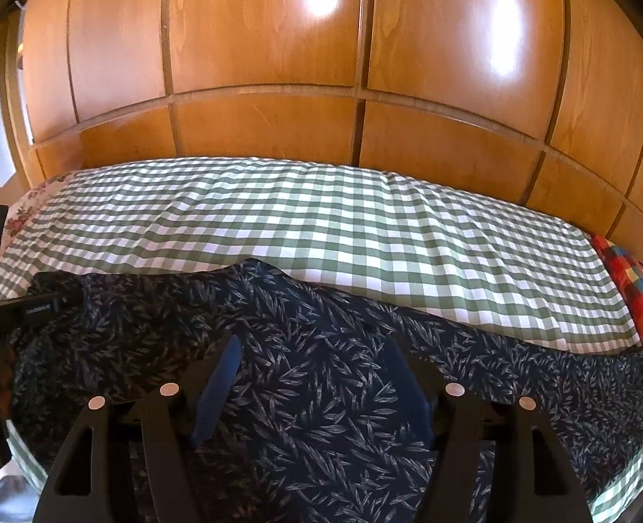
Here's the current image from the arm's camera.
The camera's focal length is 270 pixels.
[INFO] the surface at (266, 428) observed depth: 14.4 cm
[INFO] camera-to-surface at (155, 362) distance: 16.2 cm
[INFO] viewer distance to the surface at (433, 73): 35.3 cm
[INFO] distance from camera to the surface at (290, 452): 13.3 cm
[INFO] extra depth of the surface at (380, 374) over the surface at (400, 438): 3.8 cm
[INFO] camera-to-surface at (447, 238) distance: 30.7 cm
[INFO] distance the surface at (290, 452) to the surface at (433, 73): 54.4 cm
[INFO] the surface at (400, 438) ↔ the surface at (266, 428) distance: 8.8 cm
